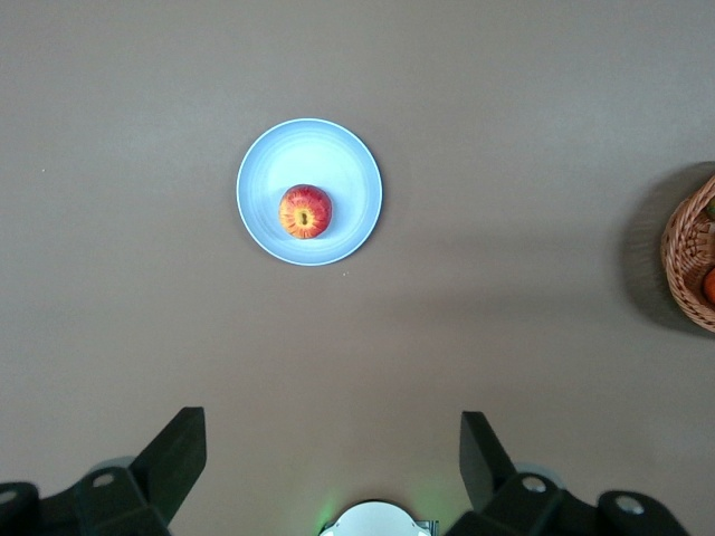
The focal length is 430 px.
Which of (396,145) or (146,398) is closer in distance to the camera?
(396,145)

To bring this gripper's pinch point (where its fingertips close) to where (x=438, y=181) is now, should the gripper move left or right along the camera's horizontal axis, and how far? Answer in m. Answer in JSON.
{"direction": "right", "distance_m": 0.119}

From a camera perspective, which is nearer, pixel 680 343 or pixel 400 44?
pixel 400 44

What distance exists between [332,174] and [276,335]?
0.255m

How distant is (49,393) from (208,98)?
1.735ft

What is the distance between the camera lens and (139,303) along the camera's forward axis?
653mm

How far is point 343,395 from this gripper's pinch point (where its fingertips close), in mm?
533

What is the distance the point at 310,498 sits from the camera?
0.723m

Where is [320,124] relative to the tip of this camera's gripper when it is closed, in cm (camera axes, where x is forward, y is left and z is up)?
(41.1, 4.4, 26.0)

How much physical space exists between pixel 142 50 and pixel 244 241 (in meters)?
0.287

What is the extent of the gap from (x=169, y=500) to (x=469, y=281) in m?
0.562

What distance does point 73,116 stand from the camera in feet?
1.956

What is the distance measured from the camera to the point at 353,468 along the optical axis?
2.325ft

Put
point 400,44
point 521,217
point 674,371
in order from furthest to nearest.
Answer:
1. point 674,371
2. point 521,217
3. point 400,44

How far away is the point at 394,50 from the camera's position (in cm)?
57.3

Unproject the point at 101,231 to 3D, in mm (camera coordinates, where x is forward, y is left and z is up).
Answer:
(630, 381, 60)

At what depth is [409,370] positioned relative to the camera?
670 mm

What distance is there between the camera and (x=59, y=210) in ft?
2.048

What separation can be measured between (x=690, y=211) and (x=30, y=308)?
3.097ft

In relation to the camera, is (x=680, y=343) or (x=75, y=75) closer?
(x=75, y=75)

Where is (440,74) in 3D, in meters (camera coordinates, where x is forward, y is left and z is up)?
(0.579, -0.107, 0.267)

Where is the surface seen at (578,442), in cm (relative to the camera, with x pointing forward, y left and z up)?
(69.3, -35.0, -27.4)

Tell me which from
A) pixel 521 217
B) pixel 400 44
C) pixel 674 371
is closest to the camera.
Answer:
pixel 400 44

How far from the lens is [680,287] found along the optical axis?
572 millimetres

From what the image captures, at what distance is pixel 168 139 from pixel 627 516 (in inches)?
25.59

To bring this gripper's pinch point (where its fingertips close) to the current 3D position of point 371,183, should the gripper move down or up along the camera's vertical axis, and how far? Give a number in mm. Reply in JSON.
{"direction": "up", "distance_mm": 184}

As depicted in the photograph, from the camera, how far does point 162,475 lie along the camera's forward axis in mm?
118
